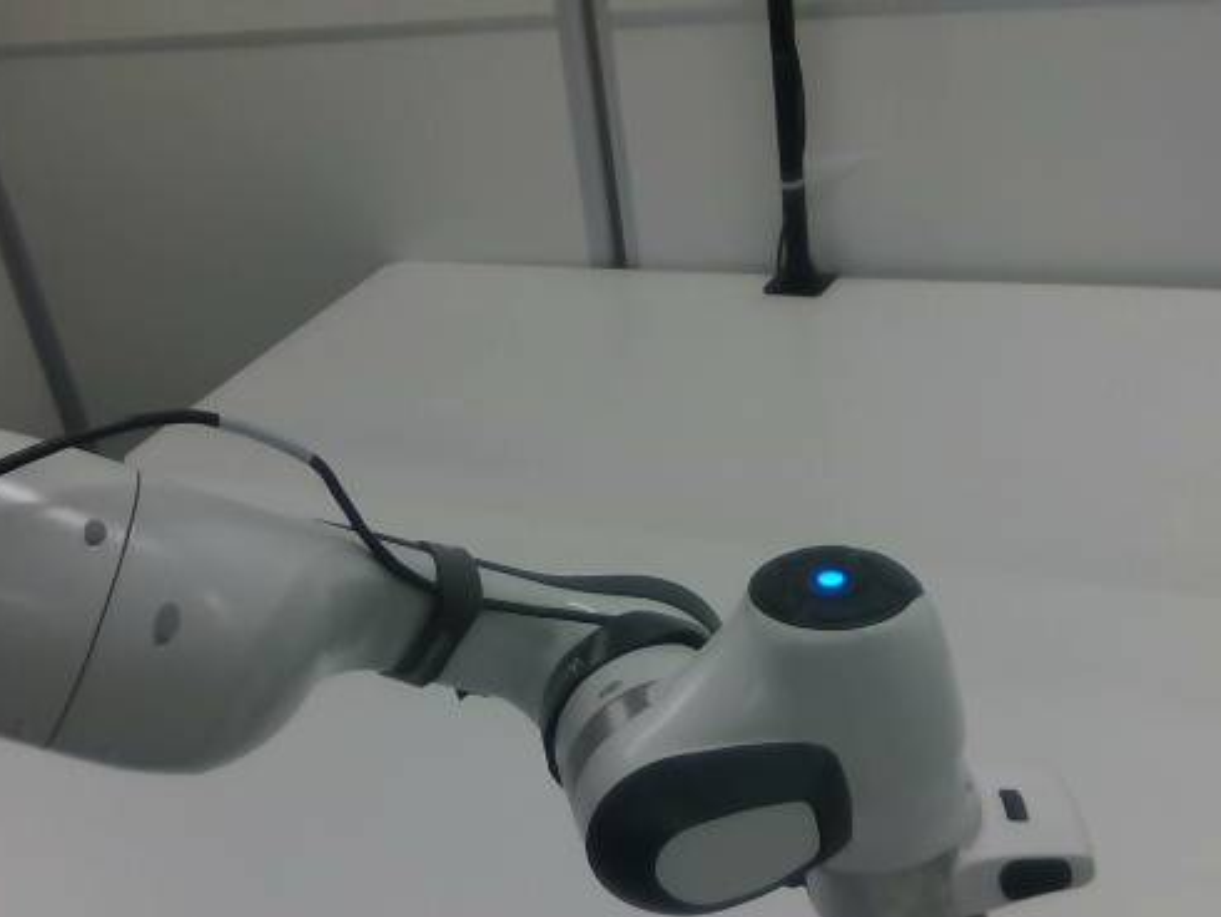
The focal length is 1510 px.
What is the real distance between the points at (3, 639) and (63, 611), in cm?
2.1
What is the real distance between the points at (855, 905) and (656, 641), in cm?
14.9
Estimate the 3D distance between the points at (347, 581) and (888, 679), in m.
0.222
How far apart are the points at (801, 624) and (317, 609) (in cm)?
19.1
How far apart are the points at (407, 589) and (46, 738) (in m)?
0.175
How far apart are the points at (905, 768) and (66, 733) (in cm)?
33.2
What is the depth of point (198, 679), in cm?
52.9
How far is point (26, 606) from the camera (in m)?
0.509
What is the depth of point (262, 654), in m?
0.543
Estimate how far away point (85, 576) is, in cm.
51.6
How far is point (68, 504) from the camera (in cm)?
52.2
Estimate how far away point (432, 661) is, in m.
0.687
